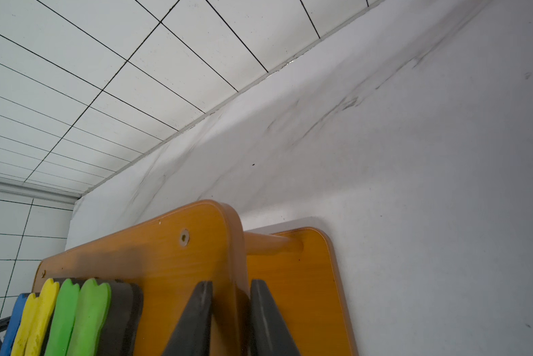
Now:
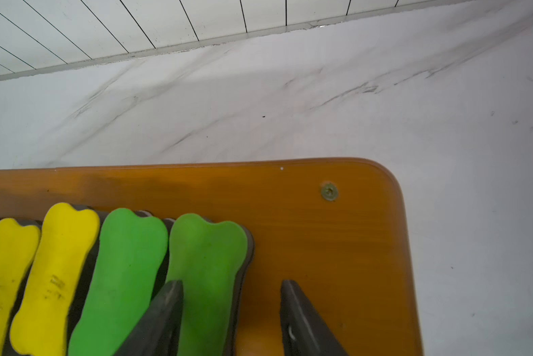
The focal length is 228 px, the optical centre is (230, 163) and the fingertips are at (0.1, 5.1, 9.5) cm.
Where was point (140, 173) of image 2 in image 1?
[97, 247]
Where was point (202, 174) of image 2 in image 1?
[121, 240]
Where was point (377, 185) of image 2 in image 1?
[212, 224]
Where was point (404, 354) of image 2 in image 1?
out of view
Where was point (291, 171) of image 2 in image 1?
[165, 224]
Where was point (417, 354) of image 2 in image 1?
out of view
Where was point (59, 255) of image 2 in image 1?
[40, 319]
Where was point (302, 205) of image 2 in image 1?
[169, 258]
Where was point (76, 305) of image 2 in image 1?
out of view
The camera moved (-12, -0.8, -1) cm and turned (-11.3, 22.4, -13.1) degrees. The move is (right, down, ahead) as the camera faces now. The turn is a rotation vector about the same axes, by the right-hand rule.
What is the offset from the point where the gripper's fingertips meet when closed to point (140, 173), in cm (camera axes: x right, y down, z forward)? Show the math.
Same point in image 1: (97, 247)
Lens distortion: small
Without the rotation = (97, 247) rotated by (11.3, -22.4, 13.1) degrees = (-75, 167)
Parallax in x = -75 − 140 = -215 px
Pixels from centre = -75 − 230 = -305 px
Depth = (focal length × move right − pixels from centre × move ahead) ÷ parallax = (228 × (-12) − (-305) × (-1)) ÷ (-215) = (-2736 − 305) ÷ (-215) = -3041 ÷ (-215) = 14.1 cm
Right of the camera = (x − centre x) × depth ÷ focal length = (140 − 230) × 14.1 ÷ 228 = -5.6 cm
Down from the camera = (y − centre y) × depth ÷ focal length = (173 − 163) × 14.1 ÷ 228 = 0.6 cm
From the fingertips = (right, down, depth) − fingertips = (-5.6, 0.6, 14.1) − (0.1, 5.1, 9.5) = (-5.7, -4.5, 4.6) cm
Between the fingers? no
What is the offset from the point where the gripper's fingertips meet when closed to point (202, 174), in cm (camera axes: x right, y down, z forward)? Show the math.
Same point in image 1: (121, 240)
Lens distortion: small
Without the rotation = (121, 240) rotated by (11.3, -22.4, 13.1) degrees = (-29, 164)
Parallax in x = -29 − 202 = -231 px
Pixels from centre = -29 − 230 = -259 px
Depth = (focal length × move right − pixels from centre × move ahead) ÷ parallax = (228 × (-12) − (-259) × (-1)) ÷ (-231) = (-2736 − 259) ÷ (-231) = -2995 ÷ (-231) = 13.0 cm
Right of the camera = (x − centre x) × depth ÷ focal length = (202 − 230) × 13.0 ÷ 228 = -1.6 cm
Down from the camera = (y − centre y) × depth ÷ focal length = (174 − 163) × 13.0 ÷ 228 = 0.6 cm
From the fingertips = (right, down, depth) − fingertips = (-1.6, 0.6, 13.0) − (0.1, 5.1, 9.5) = (-1.7, -4.5, 3.5) cm
Between the fingers? no
